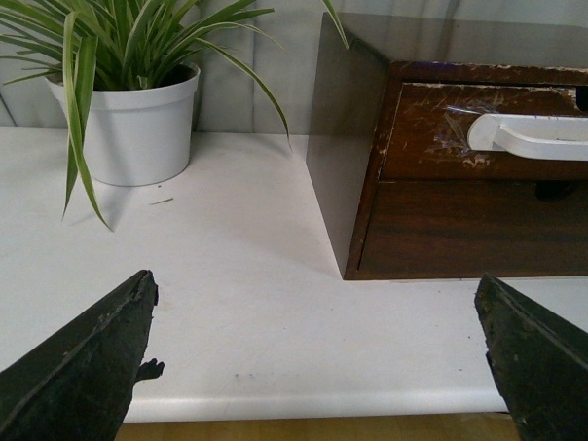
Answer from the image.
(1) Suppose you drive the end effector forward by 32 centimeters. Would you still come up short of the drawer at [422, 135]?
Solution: No
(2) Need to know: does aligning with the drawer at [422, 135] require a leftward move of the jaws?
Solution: No
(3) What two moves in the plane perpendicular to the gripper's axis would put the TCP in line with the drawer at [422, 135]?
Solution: Right: 10.1 centimeters, down: 2.9 centimeters
